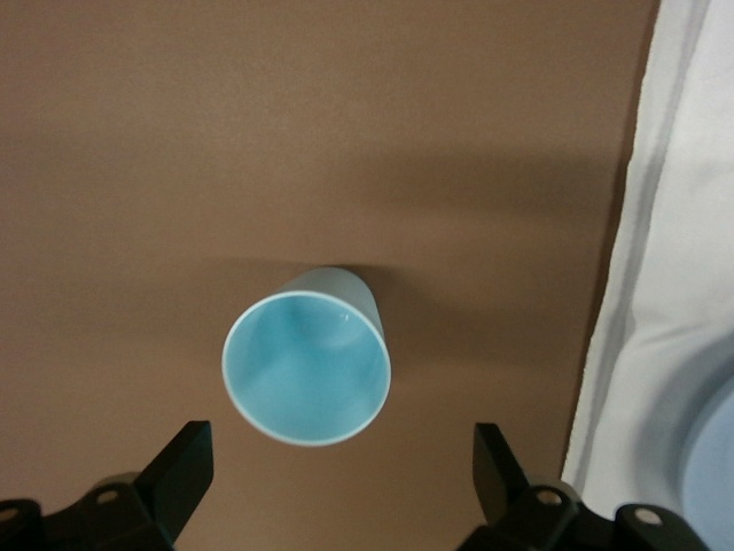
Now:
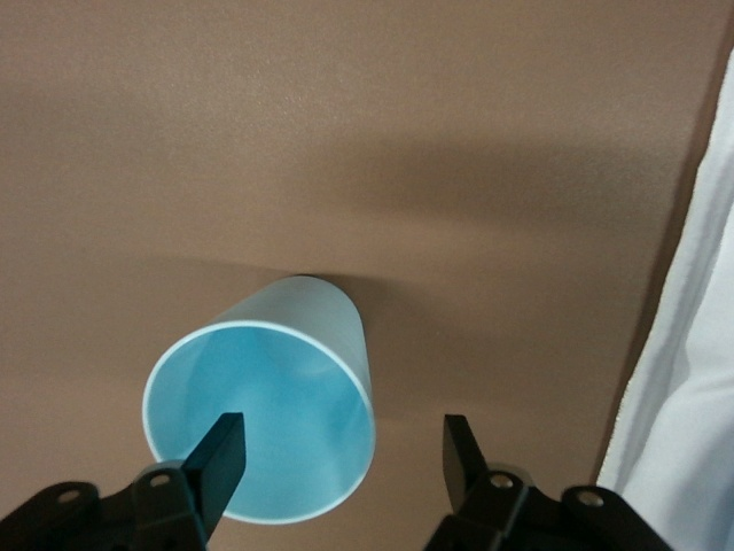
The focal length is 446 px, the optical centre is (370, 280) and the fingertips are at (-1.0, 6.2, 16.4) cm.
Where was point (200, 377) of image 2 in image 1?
[255, 343]
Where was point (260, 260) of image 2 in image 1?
[293, 256]
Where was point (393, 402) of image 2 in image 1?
[404, 364]
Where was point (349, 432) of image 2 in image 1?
[371, 377]
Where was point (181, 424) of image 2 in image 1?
[246, 379]
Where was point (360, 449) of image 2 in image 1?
[381, 385]
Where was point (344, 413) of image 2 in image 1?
[368, 365]
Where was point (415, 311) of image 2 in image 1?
[417, 291]
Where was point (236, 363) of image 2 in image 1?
[278, 336]
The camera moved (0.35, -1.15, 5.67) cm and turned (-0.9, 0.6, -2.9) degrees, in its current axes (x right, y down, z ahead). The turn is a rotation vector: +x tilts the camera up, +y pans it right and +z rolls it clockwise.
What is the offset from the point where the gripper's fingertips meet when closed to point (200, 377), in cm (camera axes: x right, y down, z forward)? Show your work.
In image 1: (255, 343)
Lens distortion: small
Without the rotation = (255, 343) rotated by (0.9, -0.6, 2.9) degrees = (247, 330)
Disparity in x = 247 - 200 = 47 px
Pixels from centre = 247 - 370 = -123 px
Depth = (focal length · move right - pixels from centre · move ahead) / disparity = (446 · 0.35 - (-123) · 5.67) / 47 = (156.1 - (-697.41)) / 47 = 853.51 / 47 = 18.2 cm
Right of the camera = (x - centre x) · depth / focal length = (200 - 370) · 18.2 / 446 = -6.9 cm
Down from the camera = (y - centre y) · depth / focal length = (377 - 280) · 18.2 / 446 = 4.0 cm
Offset = (right, down, depth) - fingertips = (-6.9, 4.0, 18.2) - (-1.0, 6.2, 16.4) = (-5.9, -2.2, 1.8) cm
Would the fingertips close on that exact spot? no
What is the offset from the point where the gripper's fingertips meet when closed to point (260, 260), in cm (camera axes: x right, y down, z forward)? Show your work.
In image 1: (293, 256)
Lens distortion: small
Without the rotation = (293, 256) rotated by (0.9, -0.6, 2.9) degrees = (290, 245)
Disparity in x = 290 - 260 = 30 px
Pixels from centre = 290 - 370 = -80 px
Depth = (focal length · move right - pixels from centre · move ahead) / disparity = (446 · 0.35 - (-80) · 5.67) / 30 = (156.1 - (-453.6)) / 30 = 609.7 / 30 = 20.3 cm
Right of the camera = (x - centre x) · depth / focal length = (260 - 370) · 20.3 / 446 = -5.0 cm
Down from the camera = (y - centre y) · depth / focal length = (260 - 280) · 20.3 / 446 = -0.9 cm
Offset = (right, down, depth) - fingertips = (-5.0, -0.9, 20.3) - (-1.0, 6.2, 16.4) = (-4.0, -7.1, 3.9) cm
Would the fingertips close on that exact spot? no
